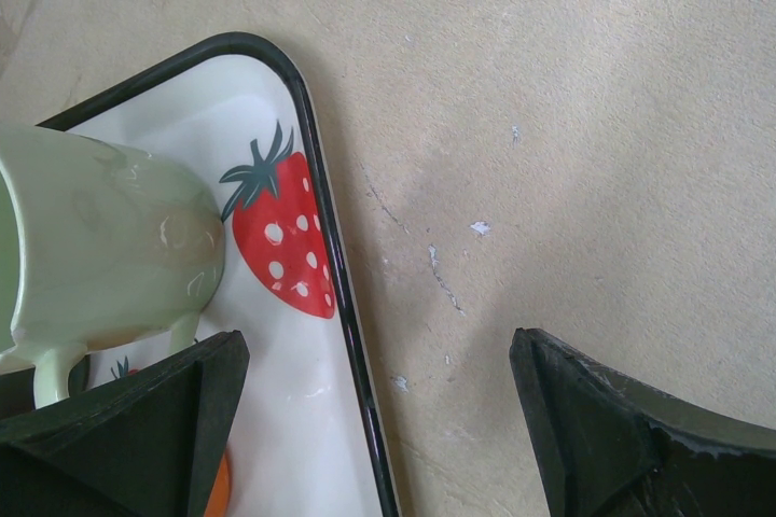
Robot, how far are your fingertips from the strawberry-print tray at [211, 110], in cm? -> 14.1 cm
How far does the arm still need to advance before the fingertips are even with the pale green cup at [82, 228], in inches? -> 1.0 in
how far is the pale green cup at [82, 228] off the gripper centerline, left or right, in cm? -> 9.6 cm to the left
